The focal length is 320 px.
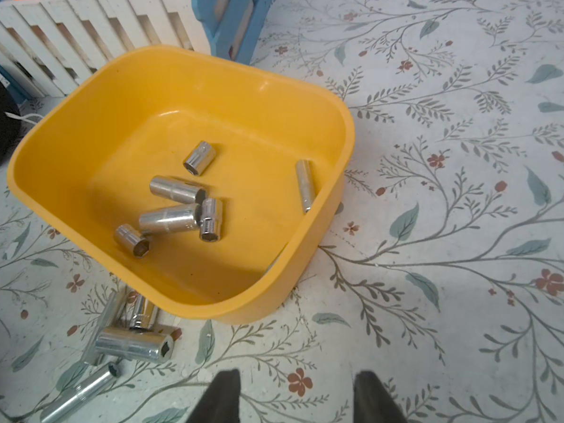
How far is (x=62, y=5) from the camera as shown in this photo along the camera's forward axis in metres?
0.301

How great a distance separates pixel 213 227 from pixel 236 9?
22.1 centimetres

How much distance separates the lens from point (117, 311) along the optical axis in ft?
0.774

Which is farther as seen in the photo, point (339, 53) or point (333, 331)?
point (339, 53)

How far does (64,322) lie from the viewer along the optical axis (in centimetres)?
24.9

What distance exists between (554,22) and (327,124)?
0.268 m

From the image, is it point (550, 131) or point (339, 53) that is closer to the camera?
point (550, 131)

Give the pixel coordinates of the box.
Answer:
(188,94)

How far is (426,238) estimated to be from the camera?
0.723 feet

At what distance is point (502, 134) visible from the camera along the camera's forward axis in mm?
249

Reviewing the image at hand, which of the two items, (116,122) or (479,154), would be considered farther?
(116,122)

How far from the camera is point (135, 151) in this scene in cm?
32.1

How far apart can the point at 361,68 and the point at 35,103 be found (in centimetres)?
39.9

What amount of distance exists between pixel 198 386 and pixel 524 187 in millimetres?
259

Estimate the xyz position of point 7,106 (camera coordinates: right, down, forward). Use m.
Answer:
(-0.294, -0.105, 0.352)

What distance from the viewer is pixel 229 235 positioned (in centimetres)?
25.2

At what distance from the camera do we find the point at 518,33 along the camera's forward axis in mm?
301

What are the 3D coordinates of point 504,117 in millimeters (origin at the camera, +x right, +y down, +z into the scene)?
(185, -73, 256)
